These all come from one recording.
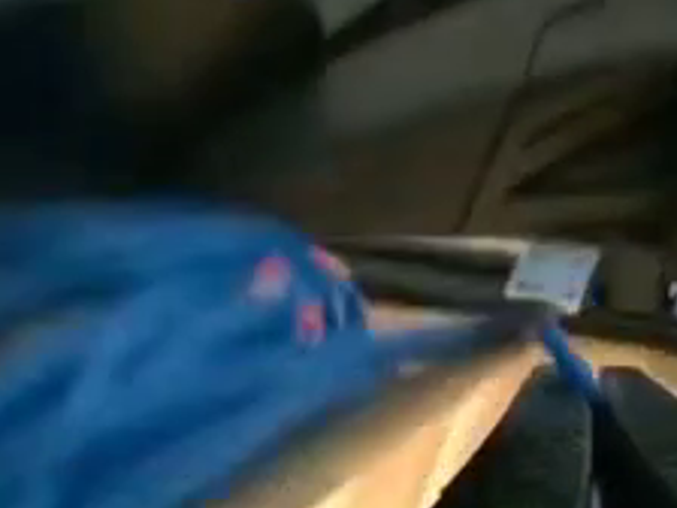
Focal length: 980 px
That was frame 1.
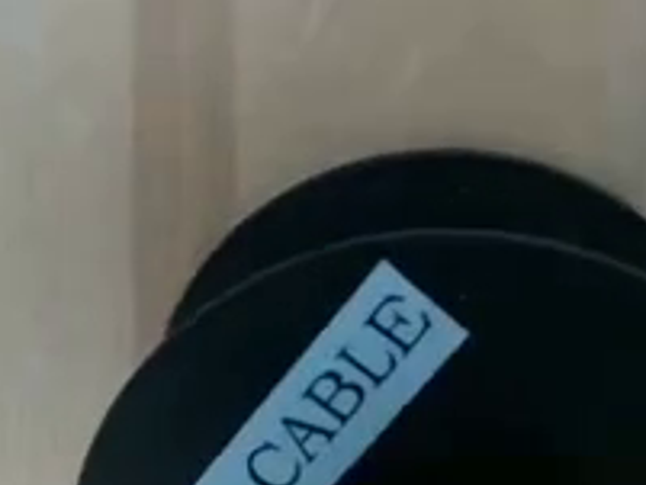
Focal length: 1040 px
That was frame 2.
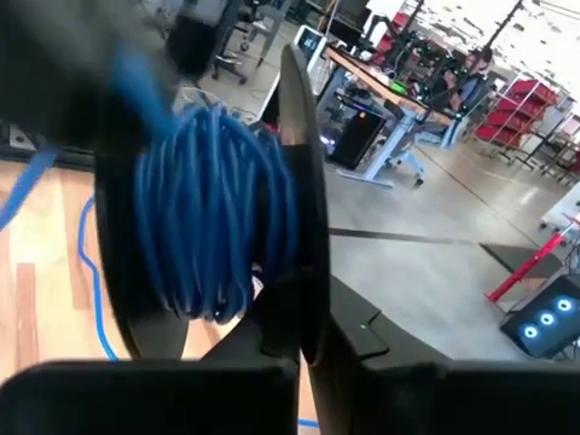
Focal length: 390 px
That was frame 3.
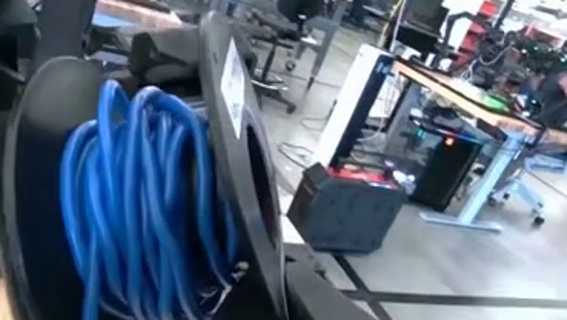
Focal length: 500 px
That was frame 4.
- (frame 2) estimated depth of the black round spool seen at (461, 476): 8.9 centimetres
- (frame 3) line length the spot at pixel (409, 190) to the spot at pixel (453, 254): 87.7 centimetres
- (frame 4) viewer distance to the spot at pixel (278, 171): 300.7 centimetres
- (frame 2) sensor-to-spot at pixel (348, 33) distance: 10.9 centimetres
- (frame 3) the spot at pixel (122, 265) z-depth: 8.9 centimetres
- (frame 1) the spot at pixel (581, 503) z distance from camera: 7.1 centimetres
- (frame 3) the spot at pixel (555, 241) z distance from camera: 253.5 centimetres
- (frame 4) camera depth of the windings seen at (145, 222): 10.1 centimetres
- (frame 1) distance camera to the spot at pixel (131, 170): 9.5 centimetres
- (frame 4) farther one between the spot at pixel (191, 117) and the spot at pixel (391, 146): The spot at pixel (391, 146)
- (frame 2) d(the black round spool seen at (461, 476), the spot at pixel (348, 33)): 4.7 centimetres
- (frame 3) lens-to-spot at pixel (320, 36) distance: 214.8 centimetres
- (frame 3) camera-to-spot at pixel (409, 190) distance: 363.6 centimetres
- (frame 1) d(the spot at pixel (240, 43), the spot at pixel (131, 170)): 1.6 centimetres
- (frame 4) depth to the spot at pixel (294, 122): 392.5 centimetres
